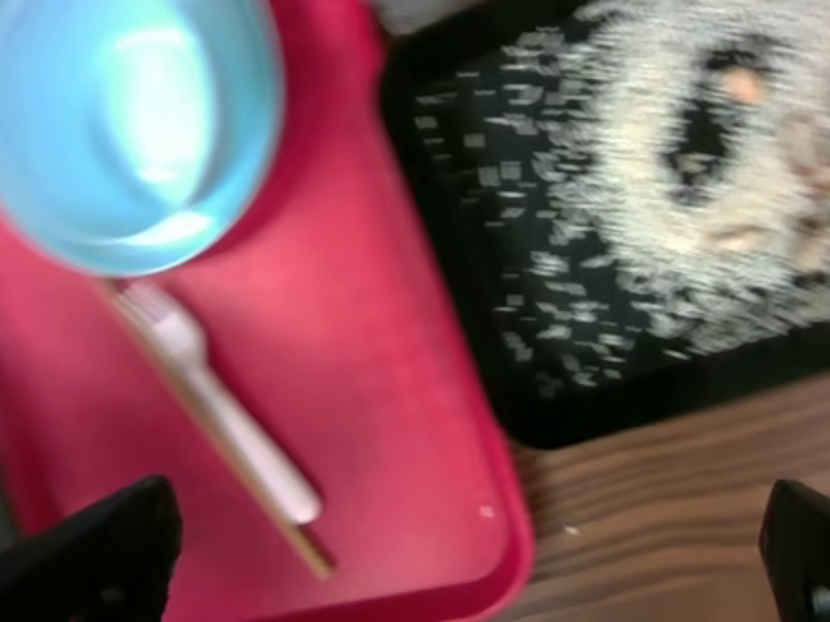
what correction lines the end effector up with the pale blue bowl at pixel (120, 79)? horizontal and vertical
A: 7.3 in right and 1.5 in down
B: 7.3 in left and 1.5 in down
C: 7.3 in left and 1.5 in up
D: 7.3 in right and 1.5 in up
C
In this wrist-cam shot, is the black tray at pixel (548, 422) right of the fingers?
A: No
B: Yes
B
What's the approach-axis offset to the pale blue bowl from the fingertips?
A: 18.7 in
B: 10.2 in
B
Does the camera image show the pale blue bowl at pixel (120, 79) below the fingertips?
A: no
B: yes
A
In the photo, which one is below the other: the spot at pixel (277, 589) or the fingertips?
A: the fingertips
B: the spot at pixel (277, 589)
B
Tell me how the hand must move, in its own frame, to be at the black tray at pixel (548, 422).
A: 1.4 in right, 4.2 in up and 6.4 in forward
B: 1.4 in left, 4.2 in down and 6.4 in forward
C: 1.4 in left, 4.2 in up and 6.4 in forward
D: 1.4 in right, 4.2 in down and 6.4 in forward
D
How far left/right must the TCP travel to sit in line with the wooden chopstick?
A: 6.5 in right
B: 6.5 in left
B
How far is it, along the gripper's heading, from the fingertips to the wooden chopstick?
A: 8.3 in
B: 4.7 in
A
